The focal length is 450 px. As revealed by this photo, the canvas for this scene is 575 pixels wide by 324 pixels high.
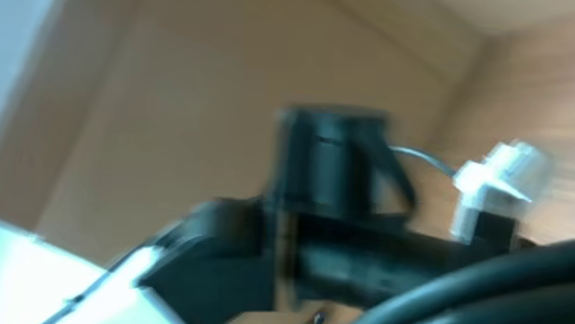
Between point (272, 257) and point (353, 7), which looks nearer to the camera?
point (272, 257)

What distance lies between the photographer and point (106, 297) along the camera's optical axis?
26.5 centimetres

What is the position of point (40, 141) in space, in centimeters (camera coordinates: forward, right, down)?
(86.0, -44.9, -3.6)

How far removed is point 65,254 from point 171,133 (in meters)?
0.312

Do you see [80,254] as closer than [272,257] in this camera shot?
No

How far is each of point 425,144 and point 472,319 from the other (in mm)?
879

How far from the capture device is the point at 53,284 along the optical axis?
6.830ft

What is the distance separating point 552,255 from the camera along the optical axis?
0.070m

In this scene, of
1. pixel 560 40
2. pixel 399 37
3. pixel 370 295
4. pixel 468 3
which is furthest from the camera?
pixel 399 37

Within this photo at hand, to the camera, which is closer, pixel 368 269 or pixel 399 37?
pixel 368 269

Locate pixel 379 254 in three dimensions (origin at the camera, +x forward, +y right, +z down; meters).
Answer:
(0.253, 0.054, 0.054)

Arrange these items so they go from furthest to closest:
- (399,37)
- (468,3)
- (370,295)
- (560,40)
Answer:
(399,37), (468,3), (560,40), (370,295)

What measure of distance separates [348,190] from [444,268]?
6.9 cm

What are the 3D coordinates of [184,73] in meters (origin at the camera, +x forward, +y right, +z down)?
(0.856, -0.188, -0.162)

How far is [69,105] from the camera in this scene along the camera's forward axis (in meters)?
0.853

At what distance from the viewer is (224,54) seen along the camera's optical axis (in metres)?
0.856

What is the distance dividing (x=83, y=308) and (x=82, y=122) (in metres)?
0.656

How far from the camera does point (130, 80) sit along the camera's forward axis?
0.852 metres

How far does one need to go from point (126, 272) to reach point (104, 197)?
65.1cm

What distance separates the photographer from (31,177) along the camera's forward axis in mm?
867

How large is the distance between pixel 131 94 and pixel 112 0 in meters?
0.165

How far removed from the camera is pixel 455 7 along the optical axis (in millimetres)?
854

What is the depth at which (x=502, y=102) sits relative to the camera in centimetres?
71.8
